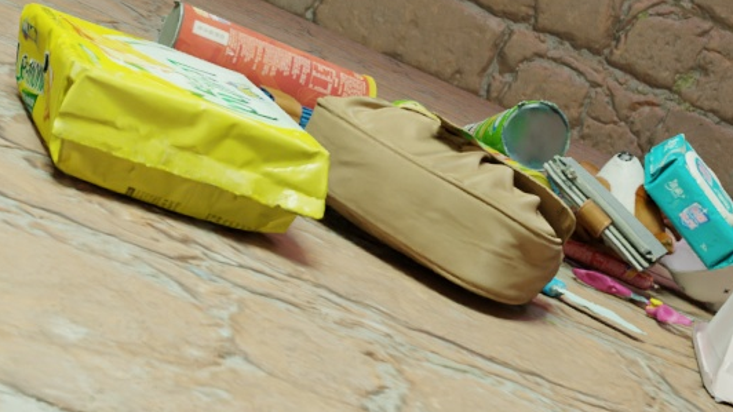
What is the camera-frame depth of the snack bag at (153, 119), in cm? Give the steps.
Opposite edges: (14, 75), (326, 184)
Real span parallel to the image plane ≈ 20.4 cm
Span in the image = √((326 − 14)² + (184 − 75)²) = 330 px
Focal length ≈ 1260 px
Distance = focal length × real span ÷ span in the image = 1260 × 20.4 ÷ 330 = 77.9 cm
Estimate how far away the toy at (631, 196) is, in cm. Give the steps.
Opposite edges: (583, 160), (674, 250)
Real span parallel to the image plane ≈ 13.1 cm
Span in the image = √((674 − 583)² + (250 − 160)²) = 128 px
Distance = focal length × real span ÷ span in the image = 1260 × 13.1 ÷ 128 = 129.0 cm
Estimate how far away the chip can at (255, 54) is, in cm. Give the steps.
Opposite edges: (168, 15), (372, 97)
Real span parallel to the image plane ≈ 21.8 cm
Span in the image = √((372 − 168)² + (97 − 15)²) = 220 px
Distance = focal length × real span ÷ span in the image = 1260 × 21.8 ÷ 220 = 124.9 cm
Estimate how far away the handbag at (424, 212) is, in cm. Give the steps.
Opposite edges: (309, 118), (558, 267)
Real span parallel to the image plane ≈ 20.4 cm
Span in the image = √((558 − 309)² + (267 − 118)²) = 290 px
Distance = focal length × real span ÷ span in the image = 1260 × 20.4 ÷ 290 = 88.6 cm
